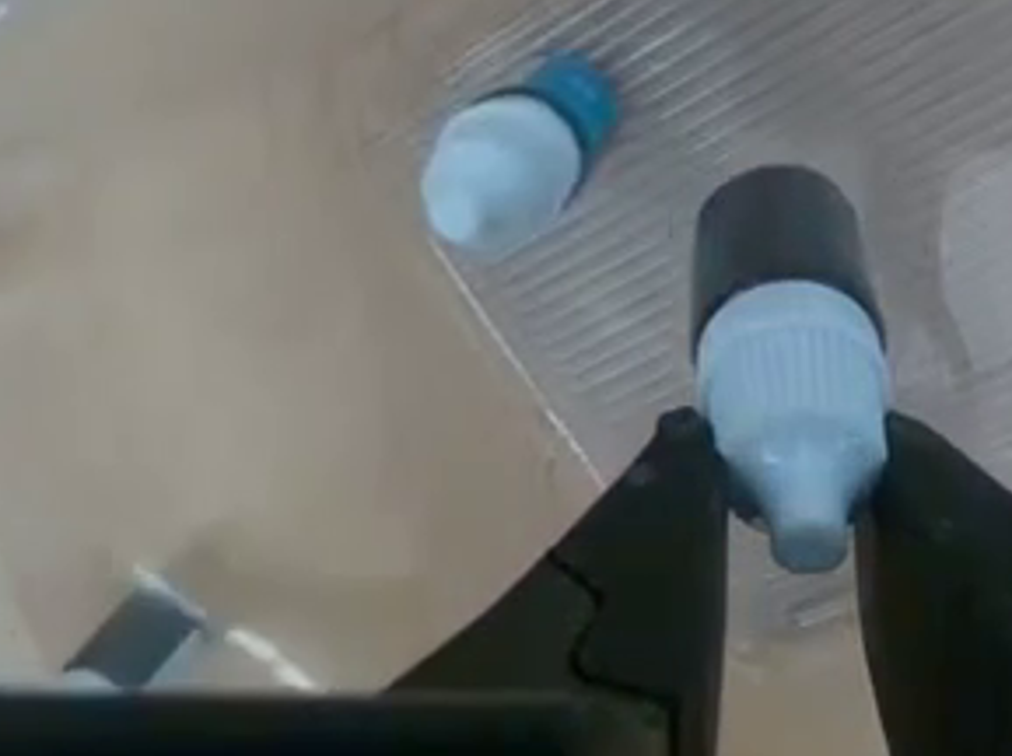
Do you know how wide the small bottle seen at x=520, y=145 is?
19 mm
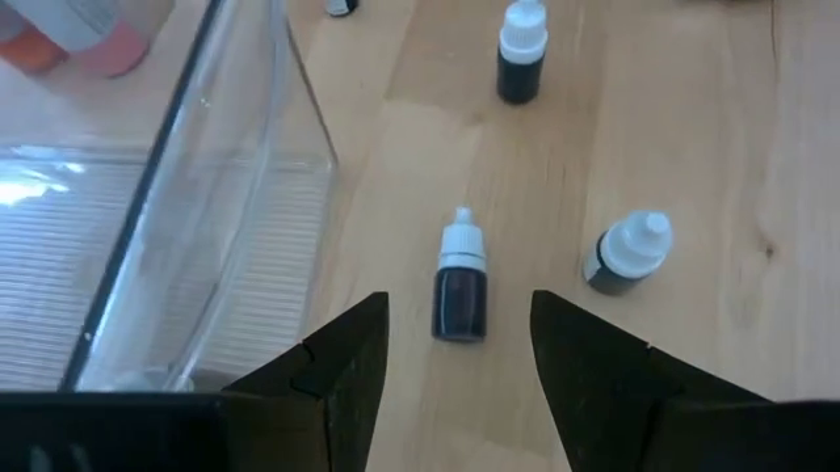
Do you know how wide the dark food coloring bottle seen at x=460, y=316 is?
17 mm
